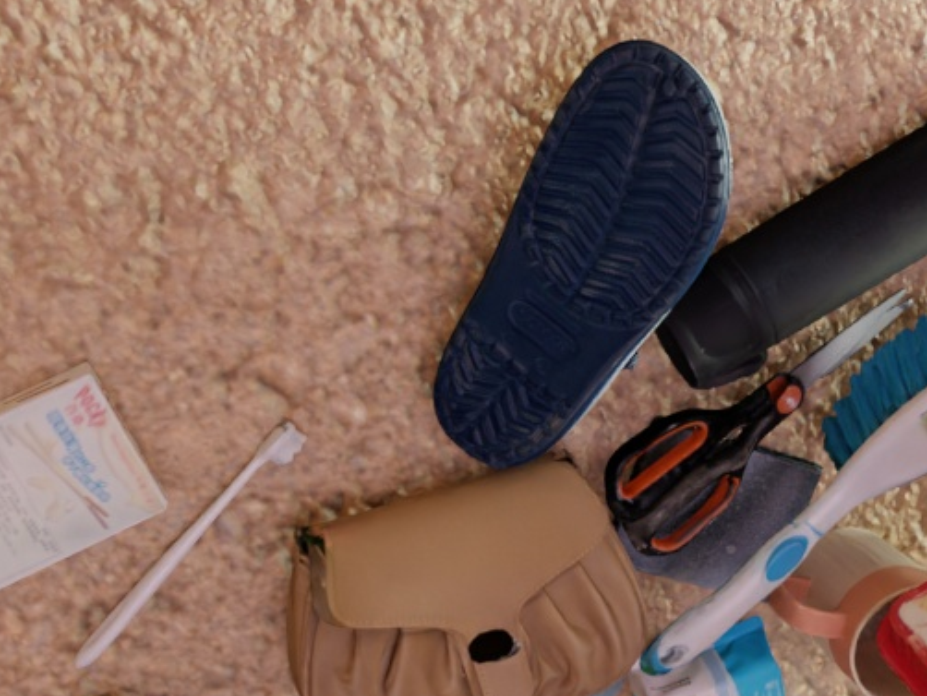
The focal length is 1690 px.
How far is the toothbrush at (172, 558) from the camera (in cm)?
93.5
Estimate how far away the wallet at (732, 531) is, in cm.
104.7
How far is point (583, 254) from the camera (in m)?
0.872
